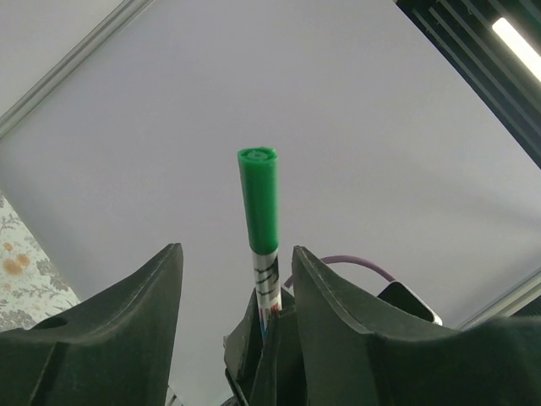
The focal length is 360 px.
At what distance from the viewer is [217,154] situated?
2.692 feet

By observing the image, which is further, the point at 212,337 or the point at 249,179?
the point at 212,337

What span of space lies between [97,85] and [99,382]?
92.4 cm

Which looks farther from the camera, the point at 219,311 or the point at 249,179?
the point at 219,311

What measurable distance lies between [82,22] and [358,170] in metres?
0.695

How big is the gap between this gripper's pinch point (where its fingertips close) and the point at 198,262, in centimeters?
69.9

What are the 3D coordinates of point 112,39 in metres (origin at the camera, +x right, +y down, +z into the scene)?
(-0.378, -0.390, 0.838)

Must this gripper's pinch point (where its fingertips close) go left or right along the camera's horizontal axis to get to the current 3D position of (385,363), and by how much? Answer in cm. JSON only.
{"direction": "right", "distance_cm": 3.1}

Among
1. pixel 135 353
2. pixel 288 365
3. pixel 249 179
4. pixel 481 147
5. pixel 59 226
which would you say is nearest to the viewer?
pixel 135 353

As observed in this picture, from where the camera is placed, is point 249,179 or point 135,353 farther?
point 249,179

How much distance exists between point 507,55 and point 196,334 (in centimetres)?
263.5

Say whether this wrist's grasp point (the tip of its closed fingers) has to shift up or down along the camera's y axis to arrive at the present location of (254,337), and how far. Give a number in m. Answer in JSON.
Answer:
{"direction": "down", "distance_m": 0.047}

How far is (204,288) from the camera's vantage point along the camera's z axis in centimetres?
81.9

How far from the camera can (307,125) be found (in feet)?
2.652

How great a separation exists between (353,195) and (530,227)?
14.20 inches

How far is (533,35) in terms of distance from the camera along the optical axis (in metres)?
2.172

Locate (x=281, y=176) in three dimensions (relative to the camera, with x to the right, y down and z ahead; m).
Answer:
(0.023, -0.059, 0.810)

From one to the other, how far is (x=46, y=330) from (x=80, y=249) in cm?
88.4

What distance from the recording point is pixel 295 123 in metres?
0.810

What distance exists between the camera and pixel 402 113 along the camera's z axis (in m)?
0.795

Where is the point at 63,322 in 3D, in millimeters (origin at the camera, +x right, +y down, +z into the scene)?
(-41, 24, 69)

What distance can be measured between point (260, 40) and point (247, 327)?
2.514ft

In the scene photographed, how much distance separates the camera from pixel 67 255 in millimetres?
827

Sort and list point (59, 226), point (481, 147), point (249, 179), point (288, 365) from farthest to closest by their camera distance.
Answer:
point (59, 226) > point (481, 147) > point (288, 365) > point (249, 179)

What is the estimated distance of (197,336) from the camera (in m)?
0.818

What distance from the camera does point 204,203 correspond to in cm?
82.1

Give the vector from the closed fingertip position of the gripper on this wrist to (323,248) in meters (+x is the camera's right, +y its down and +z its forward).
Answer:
(0.126, 0.078, 0.654)
